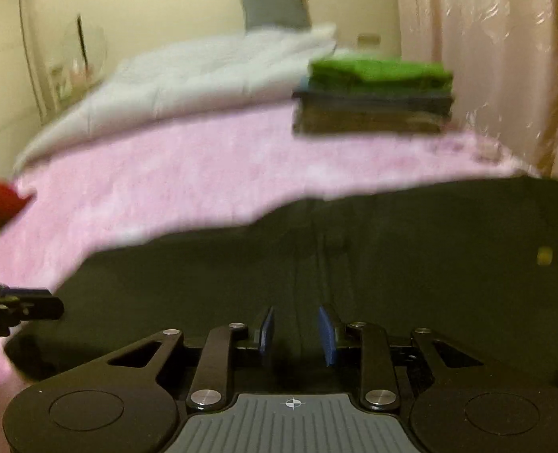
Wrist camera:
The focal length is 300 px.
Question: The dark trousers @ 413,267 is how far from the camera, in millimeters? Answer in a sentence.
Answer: From the lens, the dark trousers @ 413,267 is about 191 mm away.

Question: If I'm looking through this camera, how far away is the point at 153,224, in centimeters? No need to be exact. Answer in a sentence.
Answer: The point at 153,224 has a depth from the camera of 38 cm.

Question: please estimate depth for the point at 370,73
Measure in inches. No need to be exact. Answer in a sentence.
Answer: Measured from the camera, the point at 370,73 is 19 in away.

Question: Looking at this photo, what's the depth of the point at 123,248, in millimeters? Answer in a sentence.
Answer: Measured from the camera, the point at 123,248 is 285 mm away.

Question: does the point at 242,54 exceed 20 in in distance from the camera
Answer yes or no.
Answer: yes

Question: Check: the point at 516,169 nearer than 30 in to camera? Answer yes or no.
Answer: yes

